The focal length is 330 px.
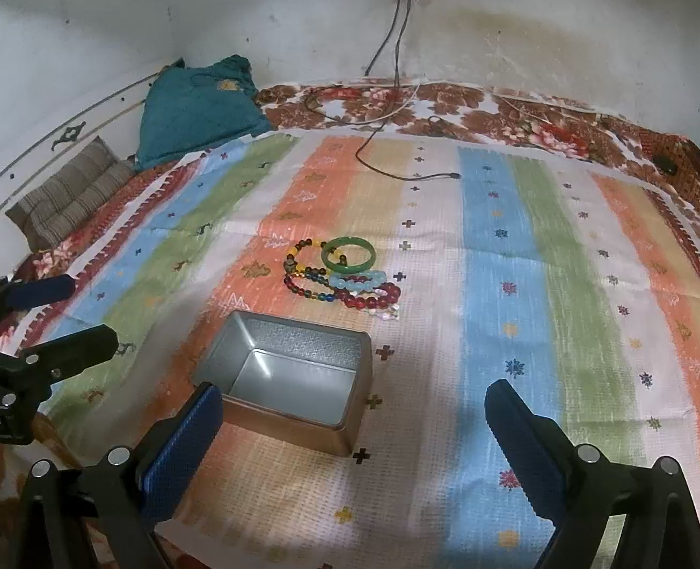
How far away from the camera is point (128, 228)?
568 millimetres

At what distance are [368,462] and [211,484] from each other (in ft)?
0.47

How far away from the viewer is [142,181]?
2.333 ft

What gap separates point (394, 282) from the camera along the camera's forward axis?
40.8 cm

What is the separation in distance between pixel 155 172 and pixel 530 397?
0.93m

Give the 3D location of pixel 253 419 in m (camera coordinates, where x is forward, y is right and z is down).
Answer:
(0.252, -0.082, 0.112)

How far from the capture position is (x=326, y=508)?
222 mm

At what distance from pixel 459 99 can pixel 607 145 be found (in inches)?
18.36

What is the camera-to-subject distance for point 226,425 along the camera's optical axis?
0.943 ft

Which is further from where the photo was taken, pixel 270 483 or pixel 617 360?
pixel 617 360

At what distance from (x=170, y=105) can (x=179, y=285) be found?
0.78 m

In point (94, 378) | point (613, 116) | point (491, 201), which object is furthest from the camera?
point (613, 116)

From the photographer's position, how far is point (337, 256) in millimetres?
452

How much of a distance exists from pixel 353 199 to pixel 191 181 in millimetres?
407

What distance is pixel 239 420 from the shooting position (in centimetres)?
27.1

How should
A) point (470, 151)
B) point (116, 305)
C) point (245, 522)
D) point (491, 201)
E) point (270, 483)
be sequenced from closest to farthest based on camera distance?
point (245, 522) → point (270, 483) → point (116, 305) → point (491, 201) → point (470, 151)

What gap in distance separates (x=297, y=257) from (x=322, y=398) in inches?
8.54

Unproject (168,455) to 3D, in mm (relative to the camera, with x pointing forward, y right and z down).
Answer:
(70, -49, 45)

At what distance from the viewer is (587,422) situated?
248 millimetres

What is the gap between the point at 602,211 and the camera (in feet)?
1.64

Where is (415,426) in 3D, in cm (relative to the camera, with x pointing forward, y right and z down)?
(27.4, 5.8, 12.8)

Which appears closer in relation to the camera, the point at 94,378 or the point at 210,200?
the point at 94,378

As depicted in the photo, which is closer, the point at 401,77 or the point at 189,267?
the point at 189,267
